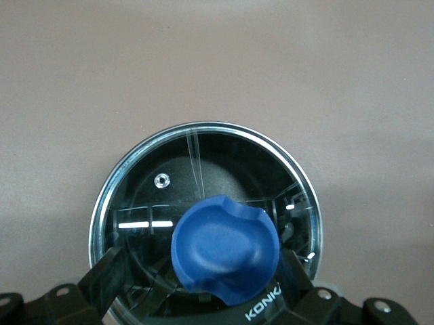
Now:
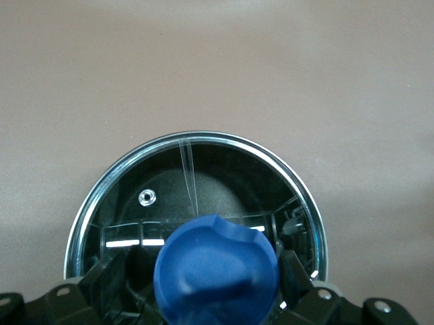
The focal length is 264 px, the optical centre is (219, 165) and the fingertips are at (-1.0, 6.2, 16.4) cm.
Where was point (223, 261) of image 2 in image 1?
[230, 236]
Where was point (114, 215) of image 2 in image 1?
[124, 200]
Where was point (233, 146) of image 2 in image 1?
[238, 135]
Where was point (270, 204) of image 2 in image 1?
[271, 191]
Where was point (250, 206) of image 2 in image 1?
[252, 192]
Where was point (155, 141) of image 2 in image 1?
[168, 130]
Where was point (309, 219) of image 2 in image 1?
[307, 205]
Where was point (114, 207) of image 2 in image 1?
[125, 192]
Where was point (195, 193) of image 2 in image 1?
[201, 179]
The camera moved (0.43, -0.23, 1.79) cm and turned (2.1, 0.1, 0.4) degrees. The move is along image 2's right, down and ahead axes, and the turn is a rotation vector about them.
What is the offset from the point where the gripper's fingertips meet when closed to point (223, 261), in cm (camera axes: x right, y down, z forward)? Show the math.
In image 1: (230, 236)
Lens distortion: small
With the camera's turn undone = (230, 236) rotated by (-2.1, -0.1, -0.4) degrees = (230, 246)
Parallax in y = 246 - 261 = -15 px
Pixels from centre = 246 - 165 = 81 px
Depth = (focal length × move down - pixels from centre × move ahead) / parallax = (264 × (-0.23) - 81 × 1.79) / (-15) = (-60.72 - 144.99) / (-15) = -205.71 / (-15) = 13.7 cm
Right of the camera = (x - centre x) × depth / focal length = (223 - 219) × 13.7 / 264 = 0.2 cm
Down from the camera = (y - centre y) × depth / focal length = (261 - 165) × 13.7 / 264 = 5.0 cm
Offset = (right, down, depth) - fingertips = (0.2, 5.0, 13.7) - (-1.0, 6.2, 16.4) = (1.2, -1.2, -2.7) cm
Is that point where the fingertips would close? maybe
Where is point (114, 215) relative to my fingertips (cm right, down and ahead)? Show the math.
In image 1: (124, 200)
Lens distortion: small, but there's too little parallax to triangulate reliably
Depth ≈ 20.9 cm
Right of the camera = (x - centre x) × depth / focal length = (114 - 219) × 20.9 / 264 = -8.3 cm
Down from the camera = (y - centre y) × depth / focal length = (215 - 165) × 20.9 / 264 = 4.0 cm
Offset = (right, down, depth) - fingertips = (-8.3, 4.0, 20.9) - (-1.0, 6.2, 16.4) = (-7.3, -2.2, 4.5) cm
Is that point where the fingertips would close? no
